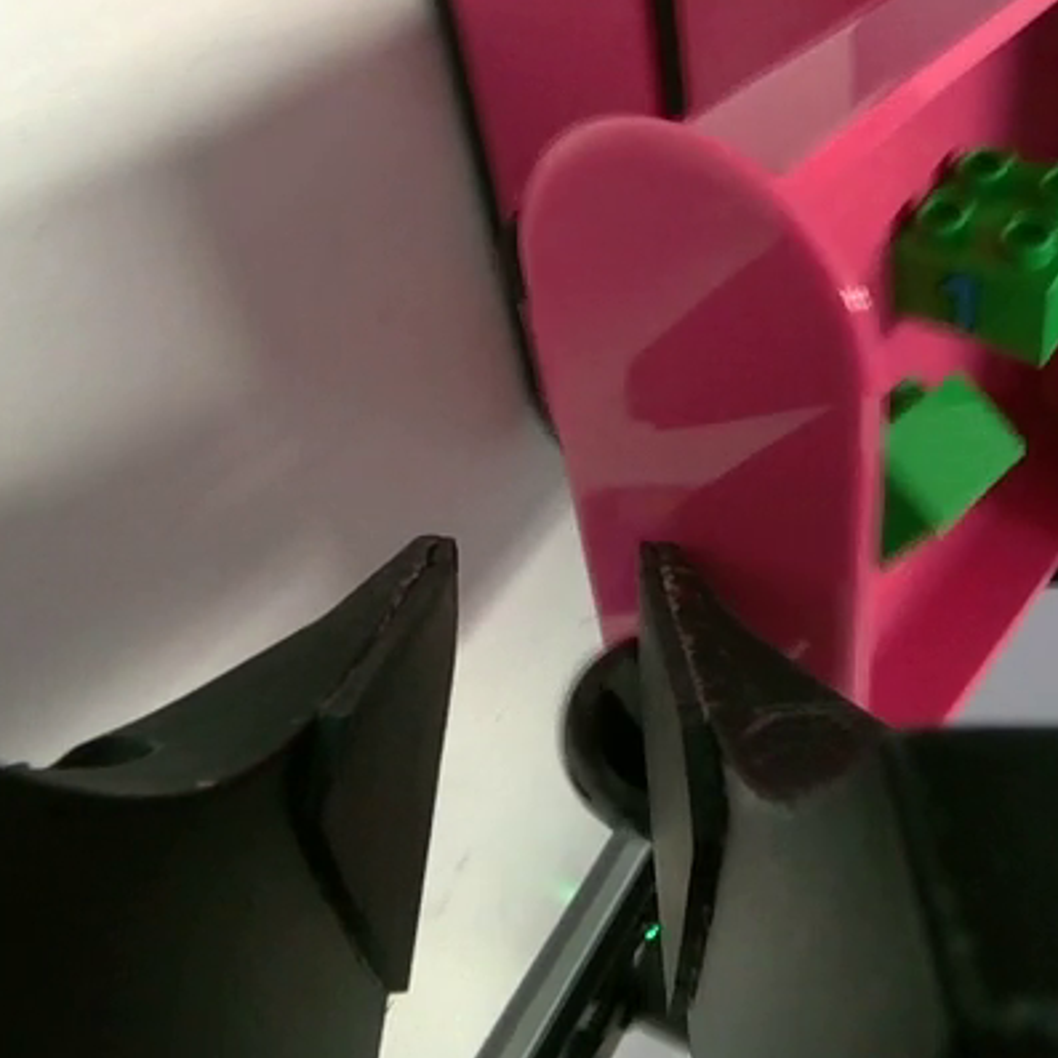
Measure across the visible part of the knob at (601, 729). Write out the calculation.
True size ~ 2.4 cm
Edges: (596, 656), (608, 823)
Size in pixels = sqrt((608 - 596)**2 + (823 - 656)**2) = 167 px
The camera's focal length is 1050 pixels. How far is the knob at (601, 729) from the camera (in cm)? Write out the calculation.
Depth = focal length * true size / size in pixels = 1050 * 2.4 / 167 = 15.1 cm
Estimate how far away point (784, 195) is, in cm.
10.2
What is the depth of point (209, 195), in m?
0.21
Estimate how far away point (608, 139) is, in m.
0.11
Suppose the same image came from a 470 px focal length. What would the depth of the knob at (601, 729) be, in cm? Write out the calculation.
Depth = focal length * true size / size in pixels = 470 * 2.4 / 167 = 6.8 cm
